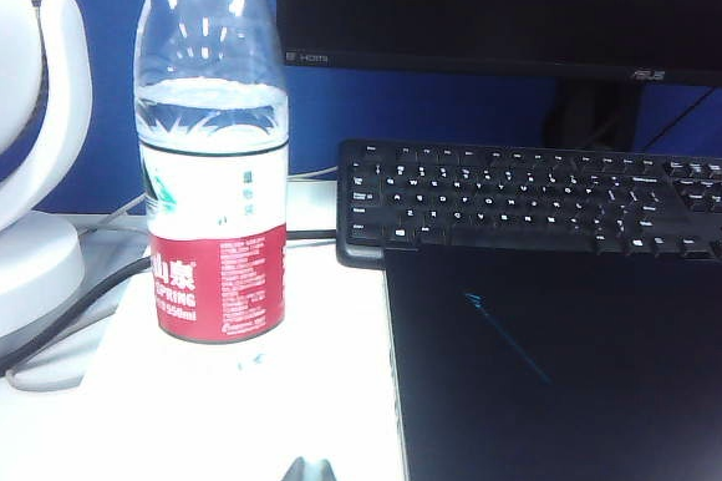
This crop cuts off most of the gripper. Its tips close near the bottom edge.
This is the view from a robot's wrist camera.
**how much further forward from the gripper tips to the separate black keyboard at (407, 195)**
36.1 cm

**What side-to-side motion aligns the claw with the white fan?**
23.1 cm left

**Which side of the fingers is the separate black keyboard on, and how far over?**
4.0 cm right

**Give the depth of the white fan relative to the camera.**
39.0 cm

